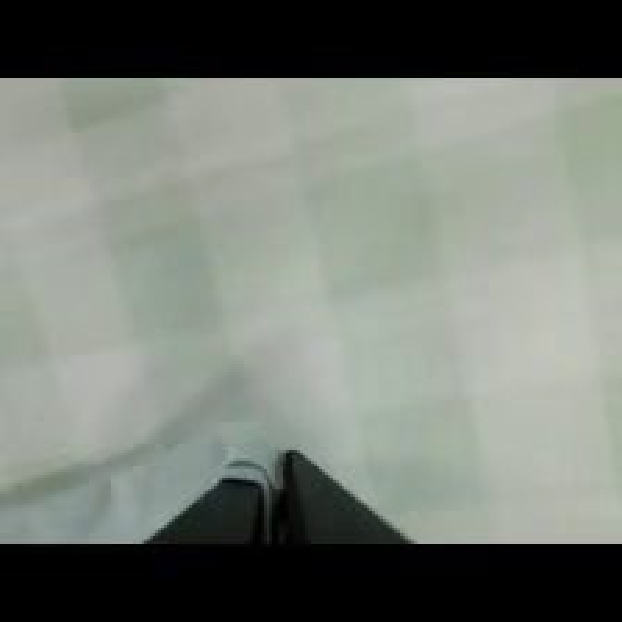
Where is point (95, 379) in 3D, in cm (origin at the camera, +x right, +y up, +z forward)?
(-7.0, -1.3, 25.6)

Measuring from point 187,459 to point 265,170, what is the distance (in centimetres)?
11.5

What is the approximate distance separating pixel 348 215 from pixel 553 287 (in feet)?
0.223

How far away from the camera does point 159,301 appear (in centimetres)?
23.8

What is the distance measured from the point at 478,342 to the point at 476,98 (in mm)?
75

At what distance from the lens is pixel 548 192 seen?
191 mm

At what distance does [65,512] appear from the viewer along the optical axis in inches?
10.89

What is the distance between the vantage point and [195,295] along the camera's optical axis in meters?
0.233

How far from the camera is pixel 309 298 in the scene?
22.3 centimetres

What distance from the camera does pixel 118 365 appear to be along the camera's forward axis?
0.822 ft

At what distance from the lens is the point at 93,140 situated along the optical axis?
22.8 centimetres

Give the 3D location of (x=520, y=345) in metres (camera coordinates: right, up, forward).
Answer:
(0.081, 0.000, 0.205)

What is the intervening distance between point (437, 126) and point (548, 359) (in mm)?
81

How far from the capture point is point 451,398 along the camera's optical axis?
0.215 meters

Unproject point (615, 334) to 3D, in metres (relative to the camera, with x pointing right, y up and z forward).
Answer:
(0.106, 0.003, 0.196)

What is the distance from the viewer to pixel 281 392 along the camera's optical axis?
0.234 meters

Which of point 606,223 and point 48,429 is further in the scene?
point 48,429

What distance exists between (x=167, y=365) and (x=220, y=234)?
0.055 meters

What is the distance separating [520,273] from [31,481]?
0.708ft
